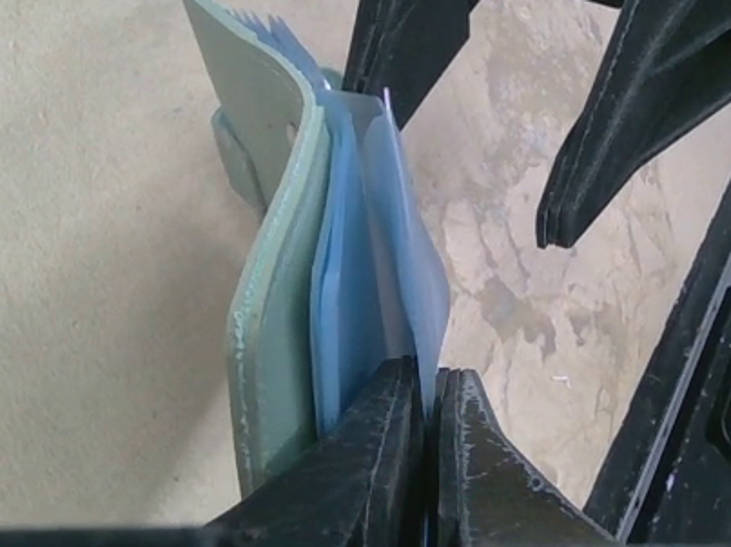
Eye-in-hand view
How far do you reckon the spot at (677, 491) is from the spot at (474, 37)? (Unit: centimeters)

About 25 cm.

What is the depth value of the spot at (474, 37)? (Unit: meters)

About 0.40 m.

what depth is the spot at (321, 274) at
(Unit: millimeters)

About 114 mm.

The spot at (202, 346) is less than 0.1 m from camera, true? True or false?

False.

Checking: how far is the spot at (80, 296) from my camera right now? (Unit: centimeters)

About 24 cm.

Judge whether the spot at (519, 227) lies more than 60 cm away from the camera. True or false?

False.

